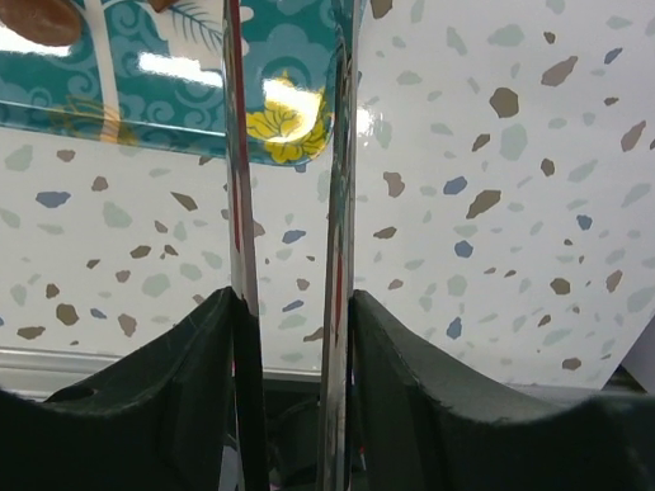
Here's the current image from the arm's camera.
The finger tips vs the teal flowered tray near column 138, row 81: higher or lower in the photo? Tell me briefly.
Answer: In the photo, the finger tips appear lower than the teal flowered tray near column 138, row 81.
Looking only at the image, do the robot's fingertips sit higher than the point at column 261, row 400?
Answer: Yes.
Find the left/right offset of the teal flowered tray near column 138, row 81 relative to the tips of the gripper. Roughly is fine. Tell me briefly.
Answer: 8cm to the left.
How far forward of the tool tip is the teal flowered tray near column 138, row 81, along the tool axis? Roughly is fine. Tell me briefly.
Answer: Roughly 15cm.
